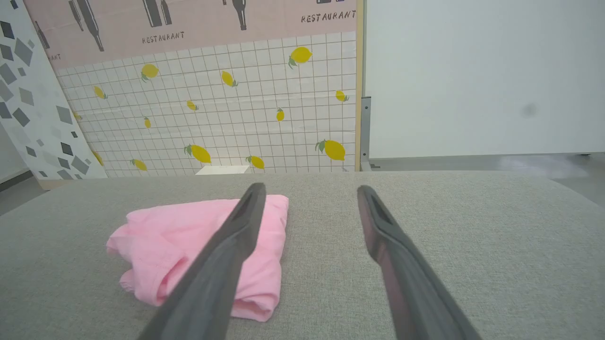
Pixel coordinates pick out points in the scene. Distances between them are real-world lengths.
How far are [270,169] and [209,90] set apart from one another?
0.392 metres

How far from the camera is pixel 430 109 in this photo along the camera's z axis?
0.956m

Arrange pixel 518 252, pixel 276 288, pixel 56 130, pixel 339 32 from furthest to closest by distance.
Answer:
pixel 56 130 → pixel 339 32 → pixel 518 252 → pixel 276 288

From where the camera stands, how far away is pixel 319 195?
36.6 centimetres

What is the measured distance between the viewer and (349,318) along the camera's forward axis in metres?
0.194

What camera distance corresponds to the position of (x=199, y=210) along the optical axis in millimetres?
282

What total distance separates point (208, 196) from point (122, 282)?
0.184 m

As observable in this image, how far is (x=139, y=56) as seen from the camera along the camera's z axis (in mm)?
868

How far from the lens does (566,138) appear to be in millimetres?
923

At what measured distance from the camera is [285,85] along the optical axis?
2.766ft

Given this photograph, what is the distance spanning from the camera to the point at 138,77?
0.907 metres

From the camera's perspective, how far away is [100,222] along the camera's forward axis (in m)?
0.358

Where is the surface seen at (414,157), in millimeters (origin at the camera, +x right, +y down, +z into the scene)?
(509, -51, 1063)

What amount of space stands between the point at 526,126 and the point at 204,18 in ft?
4.281

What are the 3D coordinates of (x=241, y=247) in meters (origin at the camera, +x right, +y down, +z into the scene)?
(-0.021, 0.026, 0.079)

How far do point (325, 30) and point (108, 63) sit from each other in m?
0.860

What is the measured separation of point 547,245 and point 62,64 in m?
1.531

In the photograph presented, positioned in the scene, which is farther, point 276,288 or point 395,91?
point 395,91

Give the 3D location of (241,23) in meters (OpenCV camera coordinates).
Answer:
(-0.204, -0.487, 0.773)

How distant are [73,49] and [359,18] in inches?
43.73

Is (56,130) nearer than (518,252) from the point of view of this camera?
No

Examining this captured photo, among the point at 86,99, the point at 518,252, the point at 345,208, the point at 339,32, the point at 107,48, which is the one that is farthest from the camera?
the point at 86,99

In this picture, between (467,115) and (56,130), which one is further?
(56,130)
